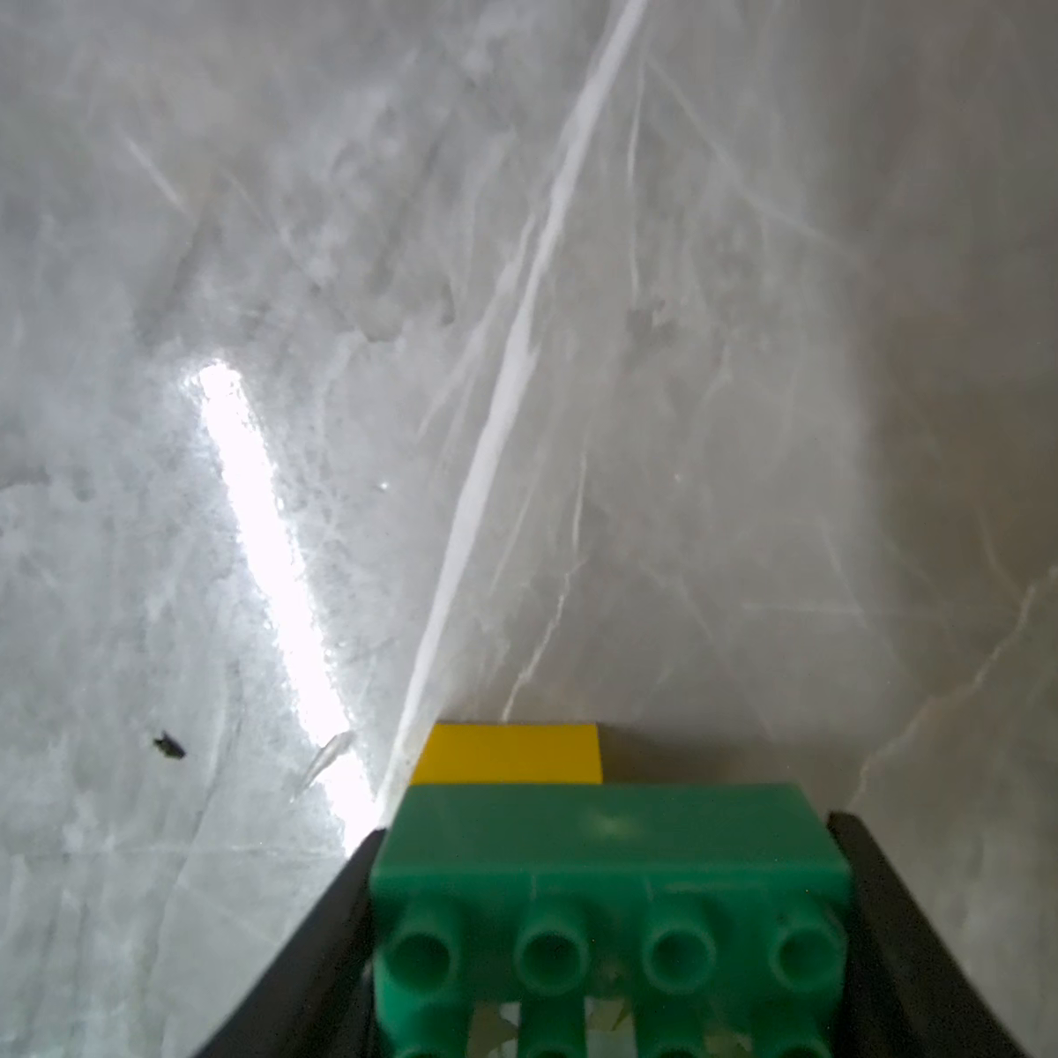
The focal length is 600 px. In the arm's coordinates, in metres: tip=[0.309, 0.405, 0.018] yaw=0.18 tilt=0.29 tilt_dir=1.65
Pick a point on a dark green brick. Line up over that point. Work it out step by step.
Dark green brick: at (610, 884)
Going straight down, the gripper lands at: (574, 865)
Gap right in the picture ≈ 0.003 m
Gap up in the picture ≈ 0.014 m, after correcting for the viewing angle (in raw pixels, the point is below the landing spot)
Picture right, in the arm's axes = (cos(yaw), sin(yaw)) = (cos(0.18), sin(0.18)) = (0.984, 0.179)
Picture up, in the arm's axes = (-sin(yaw), cos(yaw)) = (-0.179, 0.984)
Move = gap right * picture right + gap up * picture up = 0.003 * (0.984, 0.179) + 0.014 * (-0.179, 0.984) = (0.000, 0.014) m
Target = tip + move = (0.309, 0.405) + (0.000, 0.014) = (0.309, 0.419) m
Length of the move = sqrt(0.000^2 + 0.014^2) = 0.014 m
Lined up to begin with (within 0.02 m)? 0.014 < 0.02, so yes
